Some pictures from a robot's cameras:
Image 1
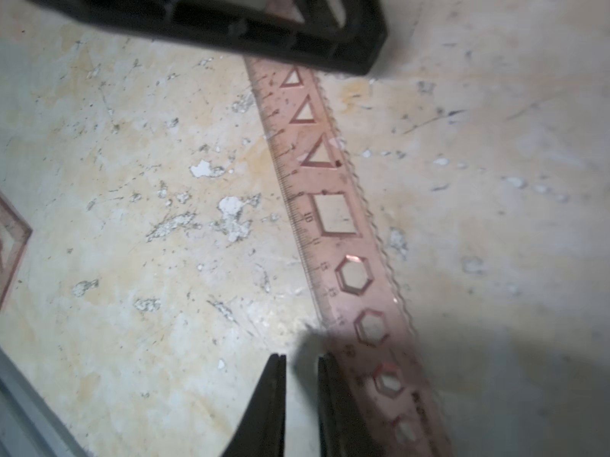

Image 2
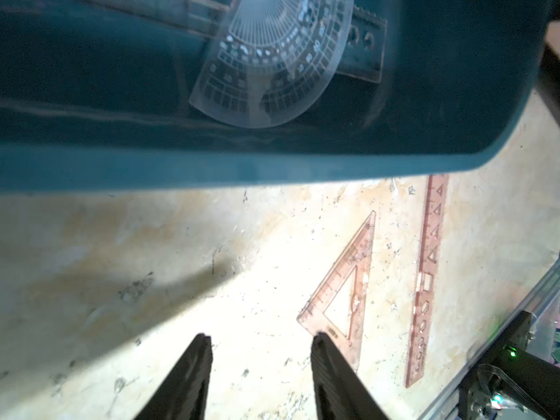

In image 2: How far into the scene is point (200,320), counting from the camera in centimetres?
It's roughly 11.4 cm from the lens.

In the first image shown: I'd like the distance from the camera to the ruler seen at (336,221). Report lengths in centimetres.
It's about 10.4 cm away.

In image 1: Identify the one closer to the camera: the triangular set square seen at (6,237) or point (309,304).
Point (309,304) is closest.

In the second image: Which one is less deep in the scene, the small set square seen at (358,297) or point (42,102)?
Point (42,102).

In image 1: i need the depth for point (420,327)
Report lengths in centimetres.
Roughly 9.0 cm from the viewpoint.

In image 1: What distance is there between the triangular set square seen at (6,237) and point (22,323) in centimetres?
Roughly 7.5 cm.

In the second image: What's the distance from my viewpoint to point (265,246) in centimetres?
The camera is 12.8 cm from point (265,246).

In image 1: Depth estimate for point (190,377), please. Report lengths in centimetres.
Maybe 12.3 cm.

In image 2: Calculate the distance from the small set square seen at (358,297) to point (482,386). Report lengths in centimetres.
I'd say 30.5 cm.

